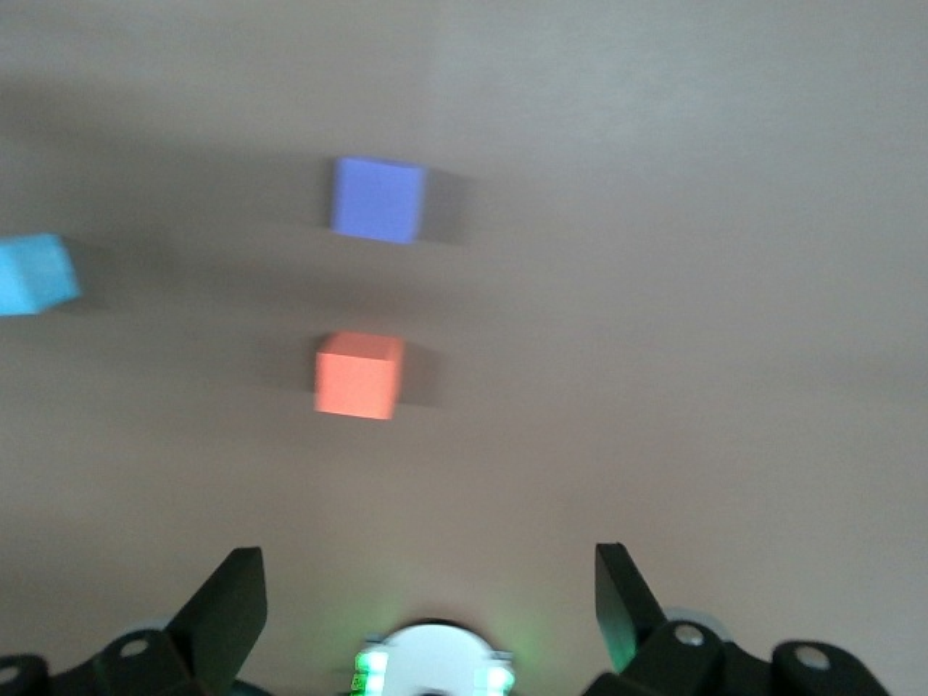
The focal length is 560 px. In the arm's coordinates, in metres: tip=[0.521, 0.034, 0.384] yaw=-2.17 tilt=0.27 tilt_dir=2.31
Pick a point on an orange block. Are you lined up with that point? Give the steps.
Orange block: at (358, 366)
Going straight down, the gripper lands at: (476, 263)
Gap right in the image ≈ -0.103 m
Gap up in the image ≈ -0.079 m
Image right, in the arm's axes = (cos(yaw), sin(yaw)) = (cos(-2.17), sin(-2.17)) = (-0.564, -0.826)
Image up, in the arm's axes = (-sin(yaw), cos(yaw)) = (0.826, -0.564)
Move = gap right × image right + gap up × image up = -0.103 × (-0.564, -0.826) + (-0.079) × (0.826, -0.564) = (-0.007, 0.130) m
Target = tip + move = (0.521, 0.034) + (-0.007, 0.130) = (0.514, 0.164) m
Length of the move = √((-0.007)² + 0.130²) = 0.130 m
Lined up (within 0.02 m)? 0.130 ≥ 0.02, so no
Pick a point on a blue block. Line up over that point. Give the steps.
Blue block: at (379, 192)
Going straight down, the gripper lands at: (476, 263)
Gap right in the image ≈ -0.075 m
Gap up in the image ≈ 0.071 m
Image right, in the arm's axes = (cos(yaw), sin(yaw)) = (cos(-2.17), sin(-2.17)) = (-0.564, -0.826)
Image up, in the arm's axes = (-sin(yaw), cos(yaw)) = (0.826, -0.564)
Move = gap right × image right + gap up × image up = -0.075 × (-0.564, -0.826) + 0.071 × (0.826, -0.564) = (0.101, 0.022) m
Target = tip + move = (0.521, 0.034) + (0.101, 0.022) = (0.622, 0.056) m
Length of the move = √(0.101² + 0.022²) = 0.103 m
Lined up before the move (within 0.02 m)? 0.103 ≥ 0.02, so no
